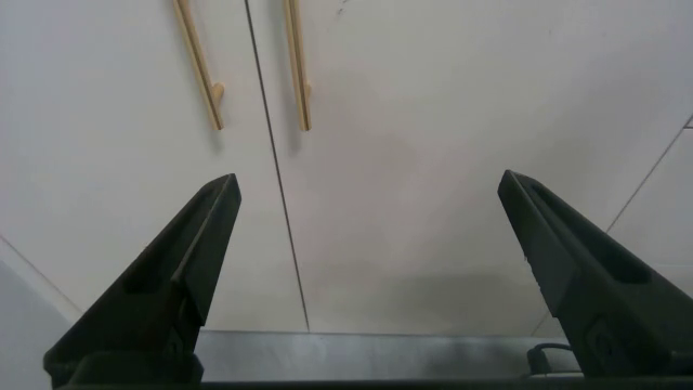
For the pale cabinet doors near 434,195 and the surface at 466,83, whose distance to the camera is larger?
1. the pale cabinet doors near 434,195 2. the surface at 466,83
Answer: 1. the pale cabinet doors near 434,195
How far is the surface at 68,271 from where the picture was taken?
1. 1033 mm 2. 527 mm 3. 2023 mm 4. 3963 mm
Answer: 2. 527 mm
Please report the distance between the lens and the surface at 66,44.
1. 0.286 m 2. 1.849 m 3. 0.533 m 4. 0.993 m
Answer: 1. 0.286 m
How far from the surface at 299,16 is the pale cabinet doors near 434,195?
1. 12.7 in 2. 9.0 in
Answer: 2. 9.0 in
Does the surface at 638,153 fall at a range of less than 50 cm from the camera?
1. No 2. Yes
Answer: 2. Yes
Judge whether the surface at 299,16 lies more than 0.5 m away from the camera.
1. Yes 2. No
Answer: 2. No
